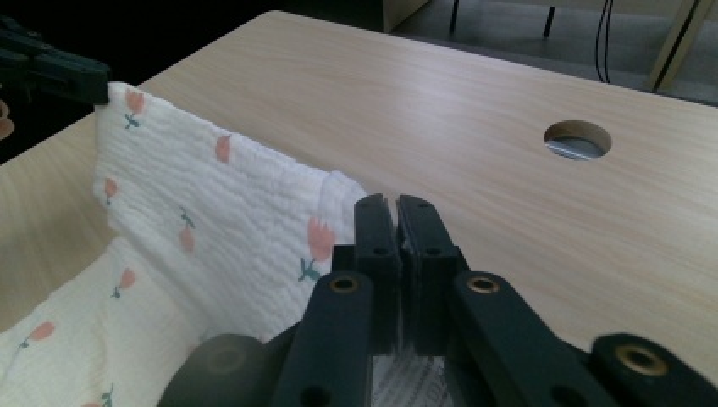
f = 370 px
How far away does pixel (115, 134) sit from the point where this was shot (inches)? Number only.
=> 9.8
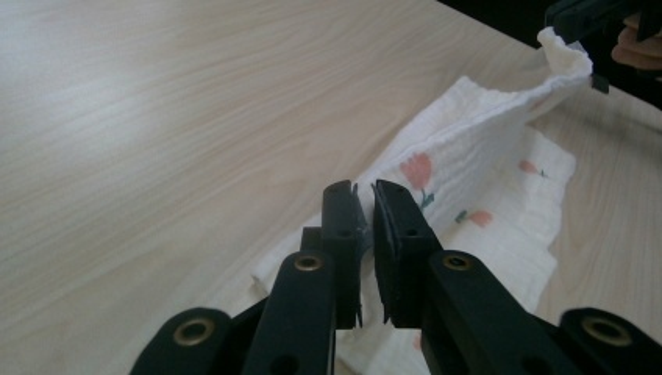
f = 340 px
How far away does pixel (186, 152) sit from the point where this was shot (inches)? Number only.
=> 8.4
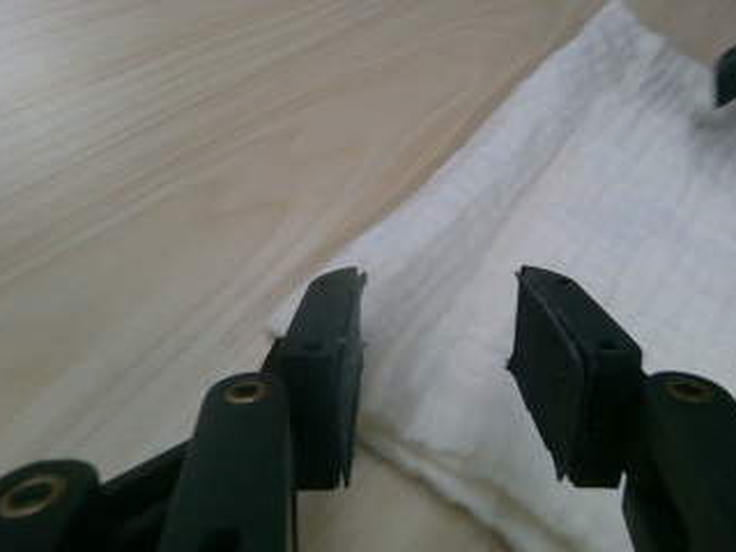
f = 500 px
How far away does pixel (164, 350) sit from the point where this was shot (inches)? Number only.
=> 5.3
